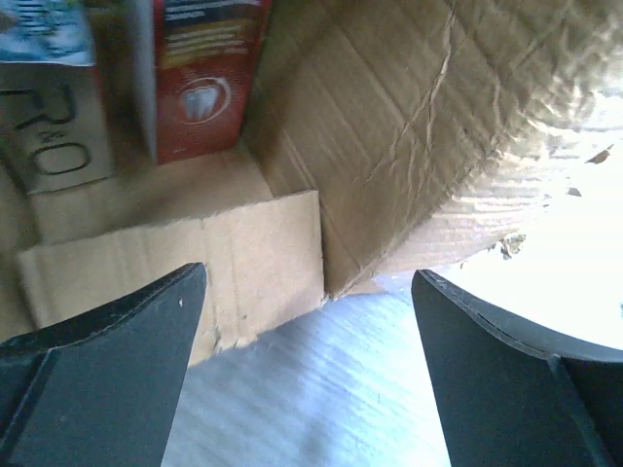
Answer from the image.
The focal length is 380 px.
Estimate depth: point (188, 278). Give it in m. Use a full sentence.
From where the picture was taken, point (188, 278) is about 0.134m away.

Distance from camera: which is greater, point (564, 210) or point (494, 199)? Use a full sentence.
Of point (564, 210) and point (494, 199), the one sitting further away is point (564, 210).

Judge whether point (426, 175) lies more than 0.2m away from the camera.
no

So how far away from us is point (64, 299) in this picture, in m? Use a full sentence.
Point (64, 299) is at a depth of 0.143m.

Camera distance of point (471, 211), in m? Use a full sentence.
Relative to the camera, point (471, 211) sits at a depth of 0.152m.

